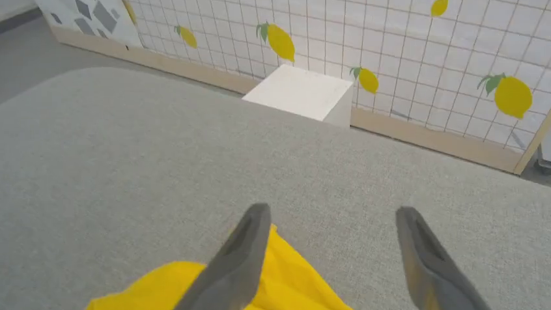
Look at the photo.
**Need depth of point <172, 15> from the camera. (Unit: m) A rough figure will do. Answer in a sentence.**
It's about 1.07 metres away.

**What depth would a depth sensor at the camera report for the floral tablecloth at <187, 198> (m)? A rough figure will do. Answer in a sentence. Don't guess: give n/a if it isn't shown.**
n/a

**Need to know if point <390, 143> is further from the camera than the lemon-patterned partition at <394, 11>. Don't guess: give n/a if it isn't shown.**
No.

